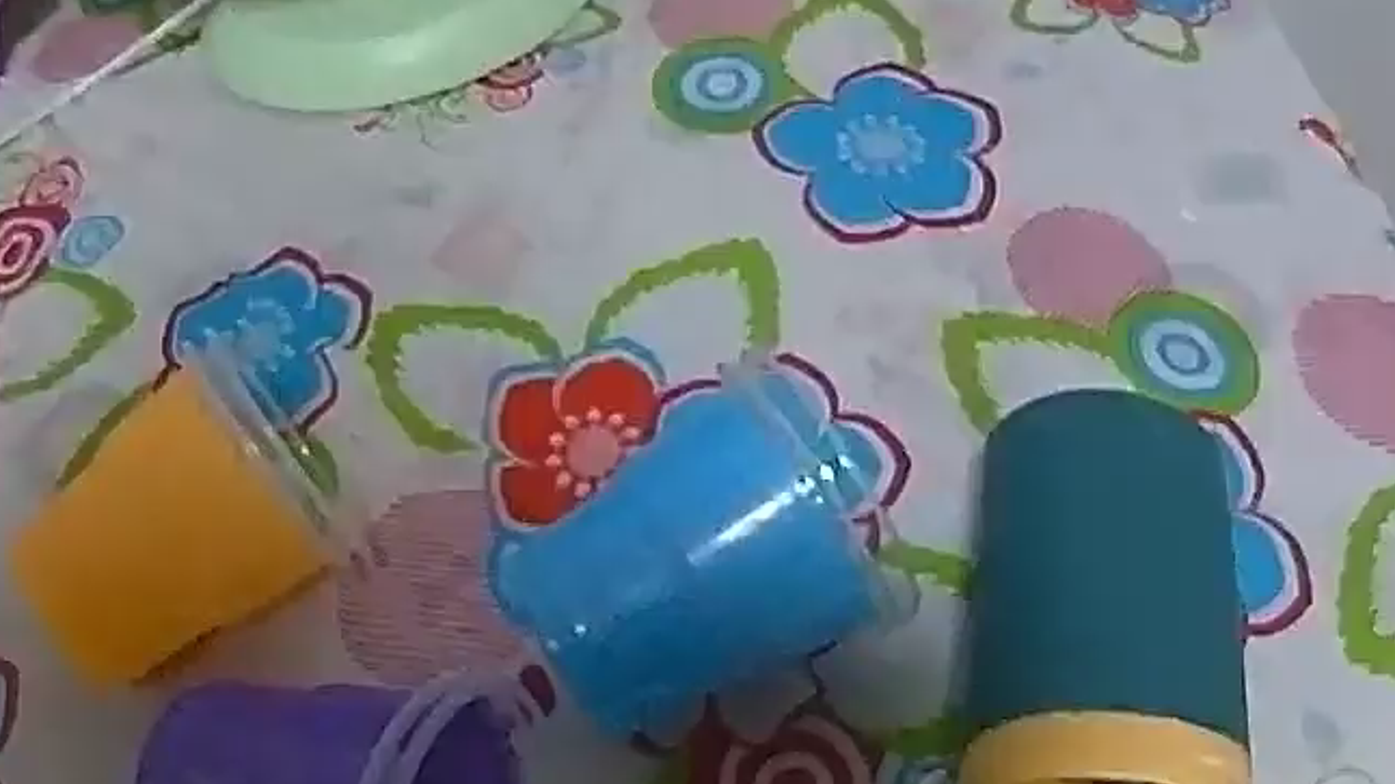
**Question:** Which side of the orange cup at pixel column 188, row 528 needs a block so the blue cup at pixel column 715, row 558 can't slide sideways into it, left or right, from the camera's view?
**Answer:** Right.

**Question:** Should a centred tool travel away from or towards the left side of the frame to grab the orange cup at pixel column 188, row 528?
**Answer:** Towards.

